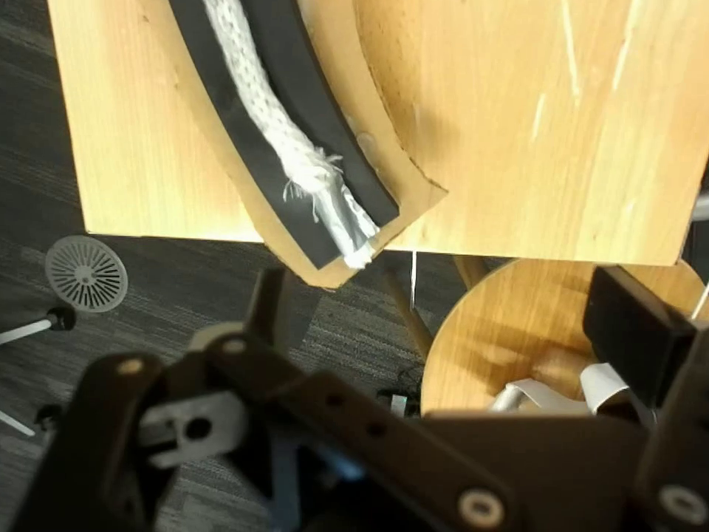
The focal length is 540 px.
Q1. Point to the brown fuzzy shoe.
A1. This image doesn't seem to have a brown fuzzy shoe in it.

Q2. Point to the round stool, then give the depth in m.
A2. <467, 347>, 0.58 m

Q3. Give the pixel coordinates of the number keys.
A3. No number keys in view, so I can't say.

